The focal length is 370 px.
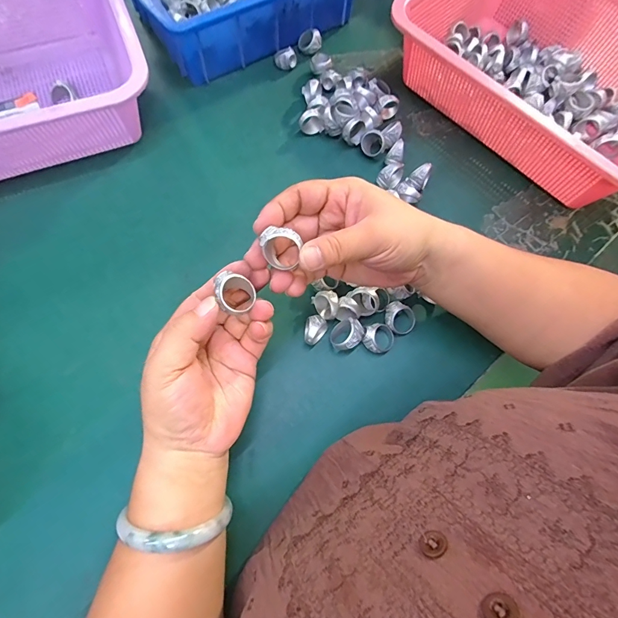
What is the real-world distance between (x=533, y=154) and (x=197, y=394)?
372mm

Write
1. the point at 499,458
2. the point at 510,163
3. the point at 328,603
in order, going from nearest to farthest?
the point at 328,603 → the point at 499,458 → the point at 510,163

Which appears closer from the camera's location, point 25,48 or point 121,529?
point 121,529

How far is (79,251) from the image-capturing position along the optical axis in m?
0.352

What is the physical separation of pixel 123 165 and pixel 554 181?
1.441ft

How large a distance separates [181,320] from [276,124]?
0.290 meters

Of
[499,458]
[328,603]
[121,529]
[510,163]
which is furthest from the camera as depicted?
[510,163]

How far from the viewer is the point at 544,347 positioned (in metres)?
0.289

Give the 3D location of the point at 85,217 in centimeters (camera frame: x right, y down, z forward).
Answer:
(-22.2, -9.0, 36.4)

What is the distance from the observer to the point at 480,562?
159 millimetres

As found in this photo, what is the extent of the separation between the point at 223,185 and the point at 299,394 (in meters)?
0.225

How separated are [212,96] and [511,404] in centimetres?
43.4

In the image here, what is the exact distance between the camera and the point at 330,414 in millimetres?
312

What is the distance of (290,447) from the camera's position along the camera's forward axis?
0.303 m

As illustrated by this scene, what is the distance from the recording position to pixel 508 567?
0.154 m

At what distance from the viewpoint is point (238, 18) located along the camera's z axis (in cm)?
37.7

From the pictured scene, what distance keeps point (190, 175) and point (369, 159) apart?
0.191 metres

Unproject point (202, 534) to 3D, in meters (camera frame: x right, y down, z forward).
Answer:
(-0.063, 0.133, 0.216)

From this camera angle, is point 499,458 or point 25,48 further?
point 25,48

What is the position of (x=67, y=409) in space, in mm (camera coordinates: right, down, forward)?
(-199, 83, 302)

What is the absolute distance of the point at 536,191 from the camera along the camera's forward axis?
0.390 meters

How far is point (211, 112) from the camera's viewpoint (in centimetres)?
41.4

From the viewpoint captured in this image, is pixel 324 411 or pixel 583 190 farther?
pixel 583 190
